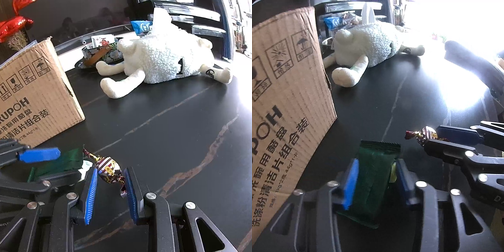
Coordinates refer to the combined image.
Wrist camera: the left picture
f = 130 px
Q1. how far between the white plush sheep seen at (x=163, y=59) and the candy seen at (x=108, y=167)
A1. 220 mm

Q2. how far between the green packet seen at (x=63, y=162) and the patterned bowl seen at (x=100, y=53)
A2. 325 mm

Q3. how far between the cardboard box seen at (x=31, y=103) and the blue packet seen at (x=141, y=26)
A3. 442 mm

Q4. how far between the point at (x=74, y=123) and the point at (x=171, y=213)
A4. 202 mm

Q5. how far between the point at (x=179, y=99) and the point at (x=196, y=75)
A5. 129 mm

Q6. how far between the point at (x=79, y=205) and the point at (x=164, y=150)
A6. 126 mm

